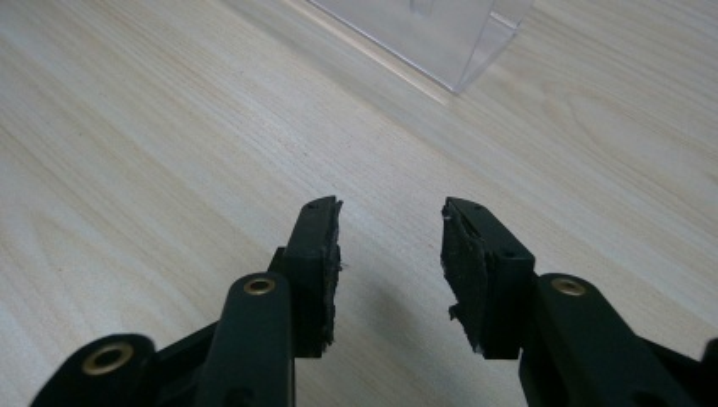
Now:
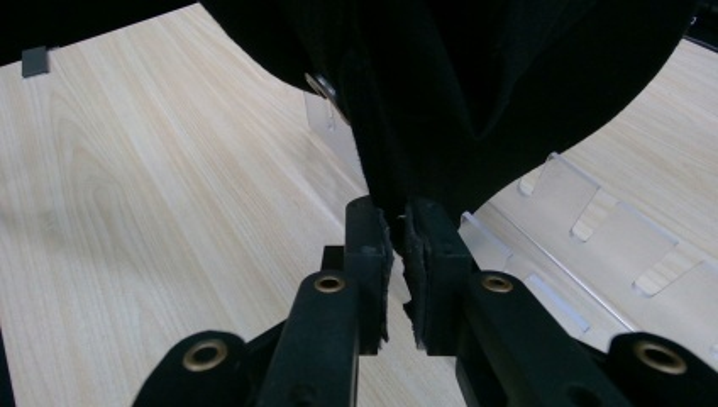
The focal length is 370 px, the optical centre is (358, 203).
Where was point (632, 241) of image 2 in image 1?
out of view
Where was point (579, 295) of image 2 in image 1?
out of view
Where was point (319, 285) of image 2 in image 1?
on the gripper
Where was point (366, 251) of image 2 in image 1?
on the gripper
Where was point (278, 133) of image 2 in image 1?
out of view
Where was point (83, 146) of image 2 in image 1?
out of view
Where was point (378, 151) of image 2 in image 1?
out of view
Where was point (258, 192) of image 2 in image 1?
out of view
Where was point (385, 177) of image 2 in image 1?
moved
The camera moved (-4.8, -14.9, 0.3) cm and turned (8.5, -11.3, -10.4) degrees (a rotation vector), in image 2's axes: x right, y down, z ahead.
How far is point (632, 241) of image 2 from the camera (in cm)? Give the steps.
Match in image 1: out of view, so can't triangulate
Depth by eye ≈ 19.0 cm
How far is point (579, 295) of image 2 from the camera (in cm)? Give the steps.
Match in image 1: out of view, so can't triangulate
Depth by eye ≈ 21.9 cm
